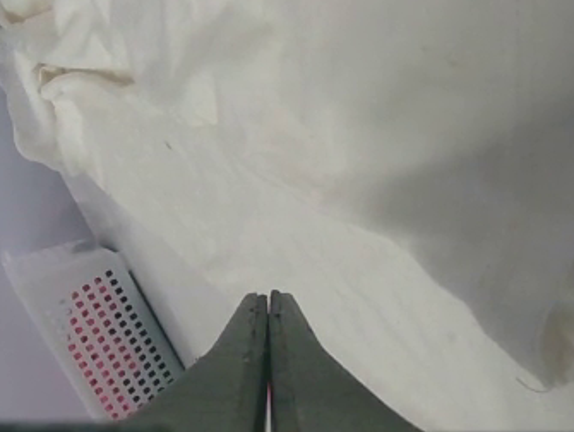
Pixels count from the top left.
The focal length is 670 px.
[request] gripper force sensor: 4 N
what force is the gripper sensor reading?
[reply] the gripper force sensor reads 4 N.
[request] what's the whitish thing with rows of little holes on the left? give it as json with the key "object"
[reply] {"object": "plastic basket"}
[request] Work out whether point (314,386) or point (439,386) is the more distant one.
[reply] Point (439,386)
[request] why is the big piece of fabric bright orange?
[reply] it isn't, it's cream or off-white
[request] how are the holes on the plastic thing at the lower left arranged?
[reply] they're small squarish holes laid out in a regular grid.
[request] How far does point (167,278) lie from the point of view of this shot?
[reply] Around 0.518 m
[request] Between point (119,134) and the cream cloth at (377,64), which is nearer the lens?
[reply] The cream cloth at (377,64)
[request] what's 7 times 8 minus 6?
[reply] 7 times 8 minus 6 is 50.
